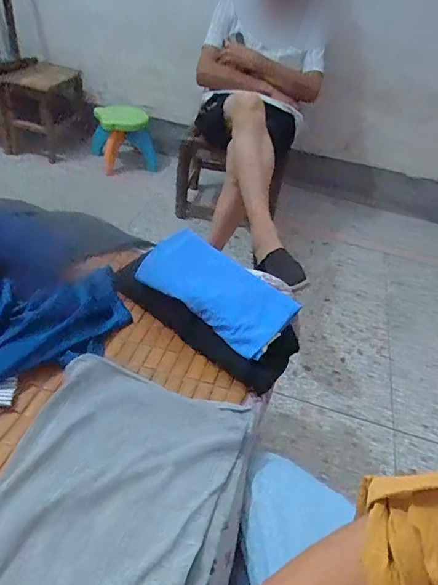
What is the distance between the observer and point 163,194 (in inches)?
69.97

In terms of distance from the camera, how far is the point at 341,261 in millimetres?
1688

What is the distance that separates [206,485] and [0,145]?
2.045 meters

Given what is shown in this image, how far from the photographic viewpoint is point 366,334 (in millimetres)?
1409

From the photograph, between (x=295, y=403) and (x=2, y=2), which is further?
(x=2, y=2)

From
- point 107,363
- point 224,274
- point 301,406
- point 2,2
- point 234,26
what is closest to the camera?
point 107,363

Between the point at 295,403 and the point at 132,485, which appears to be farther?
the point at 295,403

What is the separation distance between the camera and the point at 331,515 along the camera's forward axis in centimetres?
50.1

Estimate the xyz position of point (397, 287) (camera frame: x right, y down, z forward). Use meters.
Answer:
(0.653, -0.017, 1.608)

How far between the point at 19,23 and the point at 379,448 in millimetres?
2314

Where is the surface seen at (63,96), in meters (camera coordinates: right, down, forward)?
(-0.731, -0.922, 2.063)

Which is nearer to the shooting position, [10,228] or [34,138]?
[10,228]

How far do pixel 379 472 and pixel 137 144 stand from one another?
162.8 centimetres

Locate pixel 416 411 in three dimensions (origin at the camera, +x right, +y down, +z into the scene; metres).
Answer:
(0.543, 0.327, 1.202)

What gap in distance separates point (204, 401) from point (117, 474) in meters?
0.140

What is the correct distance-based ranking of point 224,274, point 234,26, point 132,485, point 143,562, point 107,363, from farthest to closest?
point 234,26 → point 224,274 → point 107,363 → point 132,485 → point 143,562

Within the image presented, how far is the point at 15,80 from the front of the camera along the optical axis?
197.7 cm

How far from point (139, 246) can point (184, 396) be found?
0.356m

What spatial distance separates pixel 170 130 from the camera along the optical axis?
2.019 m

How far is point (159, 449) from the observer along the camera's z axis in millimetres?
514

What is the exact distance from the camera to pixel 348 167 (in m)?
2.104

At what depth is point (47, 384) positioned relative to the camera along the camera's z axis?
58.1 cm

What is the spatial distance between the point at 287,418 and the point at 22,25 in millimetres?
2113
